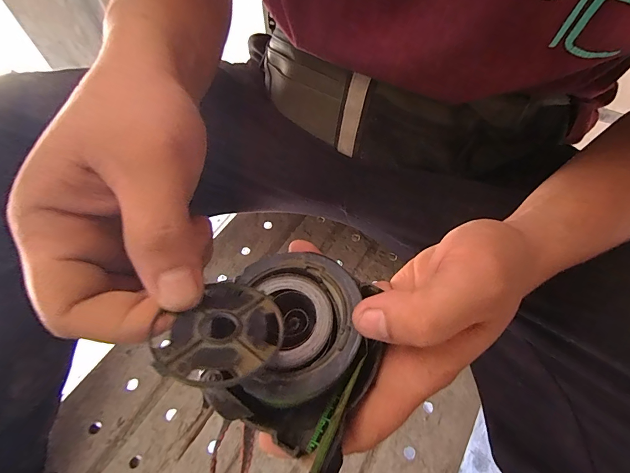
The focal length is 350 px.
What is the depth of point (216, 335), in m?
0.131
